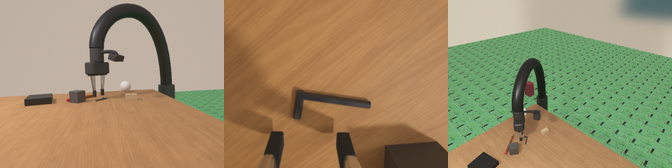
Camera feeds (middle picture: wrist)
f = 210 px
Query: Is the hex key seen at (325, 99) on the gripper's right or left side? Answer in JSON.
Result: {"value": "right"}
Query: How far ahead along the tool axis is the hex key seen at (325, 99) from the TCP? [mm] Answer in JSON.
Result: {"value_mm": 7}
